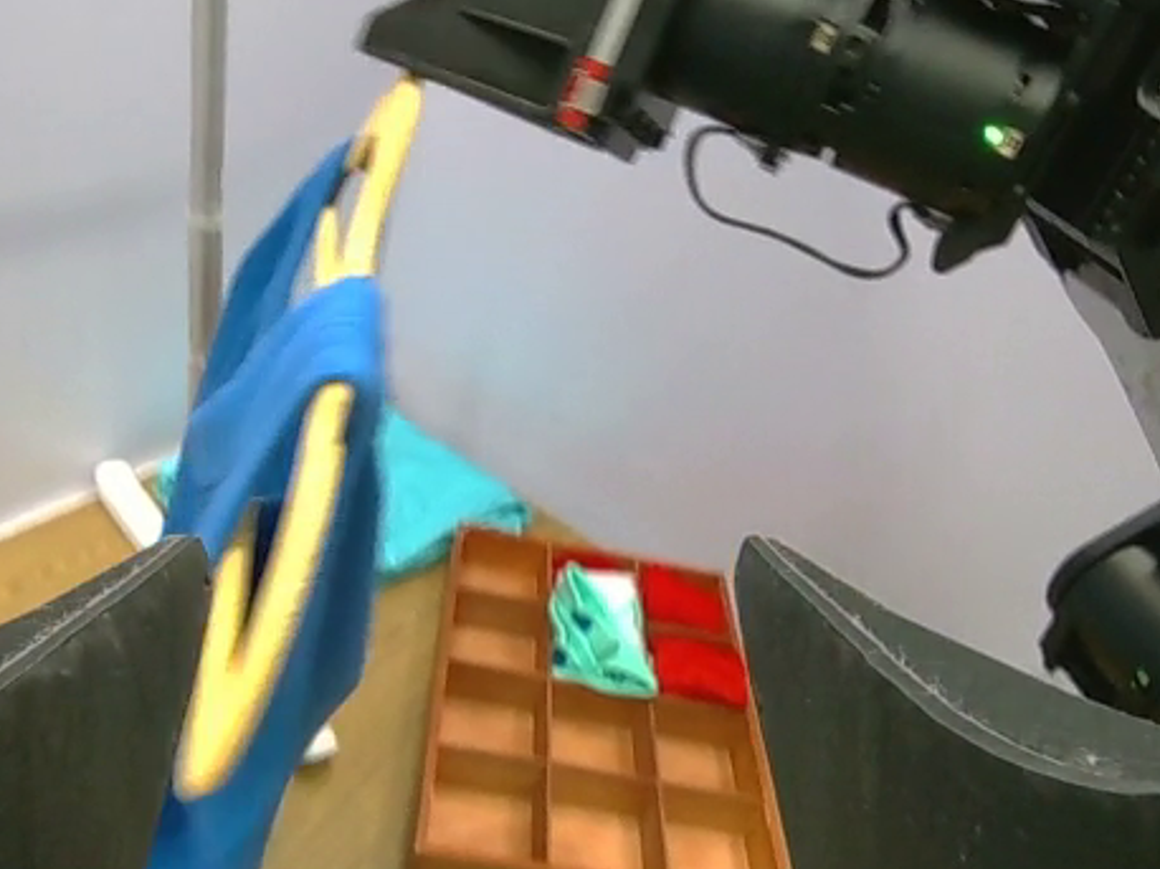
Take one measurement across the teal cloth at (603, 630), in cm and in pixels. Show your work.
True span ≈ 7.4 cm
Edge pixels: (553, 633), (642, 629)
Apparent span = sqrt((642 - 553)^2 + (633 - 629)^2) = 89 px
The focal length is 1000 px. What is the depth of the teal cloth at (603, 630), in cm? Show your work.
Depth = focal length * true span / apparent span = 1000 * 7.4 / 89 = 83.1 cm
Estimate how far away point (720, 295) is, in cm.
90.1
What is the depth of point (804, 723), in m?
0.117
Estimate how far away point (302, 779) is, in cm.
72.5
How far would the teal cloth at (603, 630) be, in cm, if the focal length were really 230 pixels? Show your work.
Depth = focal length * true span / apparent span = 230 * 7.4 / 89 = 19.1 cm
